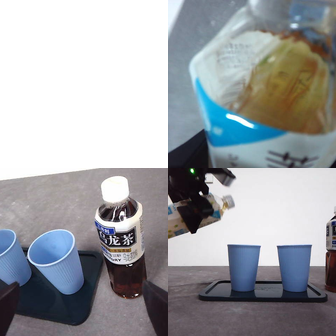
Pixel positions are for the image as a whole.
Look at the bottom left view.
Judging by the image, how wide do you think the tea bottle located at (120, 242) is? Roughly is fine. 5 cm
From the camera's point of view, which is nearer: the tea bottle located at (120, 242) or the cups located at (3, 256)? the tea bottle
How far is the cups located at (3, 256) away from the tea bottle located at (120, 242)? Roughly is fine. 21 cm
